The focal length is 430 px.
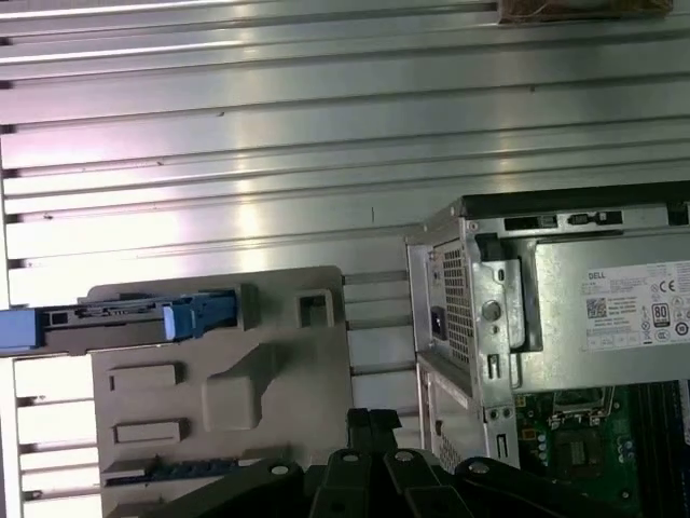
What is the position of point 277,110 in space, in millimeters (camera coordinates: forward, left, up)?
(379, 58, 137)

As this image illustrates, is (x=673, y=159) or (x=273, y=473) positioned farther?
(x=673, y=159)

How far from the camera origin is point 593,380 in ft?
0.721

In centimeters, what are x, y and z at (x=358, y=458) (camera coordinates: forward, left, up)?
(11.1, -0.4, -5.0)

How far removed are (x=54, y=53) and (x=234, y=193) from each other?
0.677ft

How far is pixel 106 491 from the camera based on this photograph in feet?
1.159

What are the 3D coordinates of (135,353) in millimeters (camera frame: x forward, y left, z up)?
(357, 175, -74)

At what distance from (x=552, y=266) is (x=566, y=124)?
8.99 inches

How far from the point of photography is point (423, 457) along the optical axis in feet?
0.384

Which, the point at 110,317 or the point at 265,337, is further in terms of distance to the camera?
the point at 265,337

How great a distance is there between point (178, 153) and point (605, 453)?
45.0 centimetres

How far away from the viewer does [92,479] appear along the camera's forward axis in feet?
1.194

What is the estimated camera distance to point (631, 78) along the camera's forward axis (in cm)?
38.6

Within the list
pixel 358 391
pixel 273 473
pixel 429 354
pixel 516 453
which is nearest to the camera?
pixel 273 473

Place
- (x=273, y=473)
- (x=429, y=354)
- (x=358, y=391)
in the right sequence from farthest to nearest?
1. (x=358, y=391)
2. (x=429, y=354)
3. (x=273, y=473)

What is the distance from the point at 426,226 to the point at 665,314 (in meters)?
0.141

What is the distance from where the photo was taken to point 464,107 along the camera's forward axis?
1.253 ft

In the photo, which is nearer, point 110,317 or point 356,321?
point 110,317

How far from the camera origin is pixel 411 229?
0.377 meters

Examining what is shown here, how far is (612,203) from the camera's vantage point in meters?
0.210

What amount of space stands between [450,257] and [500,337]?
0.094 m

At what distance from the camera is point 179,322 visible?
0.210 m

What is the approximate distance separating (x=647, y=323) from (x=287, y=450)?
0.918 ft
